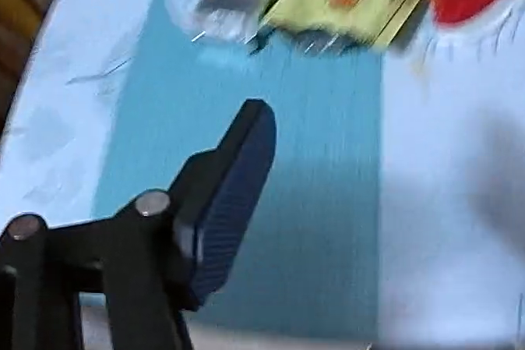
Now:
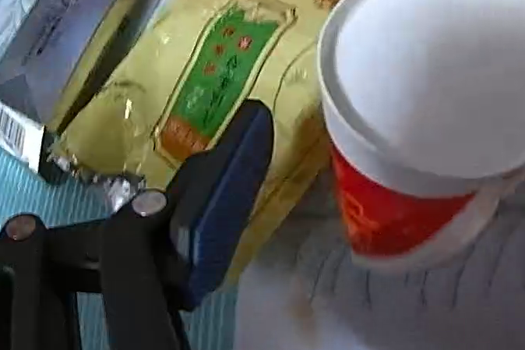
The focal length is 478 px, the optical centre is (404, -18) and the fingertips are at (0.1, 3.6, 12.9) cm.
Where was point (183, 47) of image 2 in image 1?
out of view
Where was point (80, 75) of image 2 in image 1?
out of view
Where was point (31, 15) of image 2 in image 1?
out of view
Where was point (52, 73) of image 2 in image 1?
out of view
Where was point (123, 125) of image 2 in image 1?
[308, 0]
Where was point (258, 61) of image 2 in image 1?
out of view
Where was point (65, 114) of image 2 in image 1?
[265, 6]
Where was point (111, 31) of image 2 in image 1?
out of view
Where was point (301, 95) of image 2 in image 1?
out of view
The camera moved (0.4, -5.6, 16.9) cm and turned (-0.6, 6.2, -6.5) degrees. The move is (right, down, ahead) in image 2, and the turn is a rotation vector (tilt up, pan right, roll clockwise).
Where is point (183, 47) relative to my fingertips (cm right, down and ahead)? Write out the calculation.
In image 1: out of view, so can't triangulate
Depth ≈ 17.1 cm
Right of the camera ≈ -8.6 cm
Down from the camera ≈ 2.6 cm
Offset = (right, down, depth) - fingertips = (-8.6, 2.6, 17.1) - (0.1, 3.6, 12.9) = (-8.7, -1.0, 4.2) cm
Would the fingertips close on that exact spot? no
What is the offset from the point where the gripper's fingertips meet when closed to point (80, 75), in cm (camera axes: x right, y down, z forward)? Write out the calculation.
In image 1: out of view, so can't triangulate
Depth ≈ 16.8 cm
Right of the camera ≈ -13.9 cm
Down from the camera ≈ 4.0 cm
Offset = (right, down, depth) - fingertips = (-13.9, 4.0, 16.8) - (0.1, 3.6, 12.9) = (-14.0, 0.4, 3.9) cm
Would the fingertips close on that exact spot? no
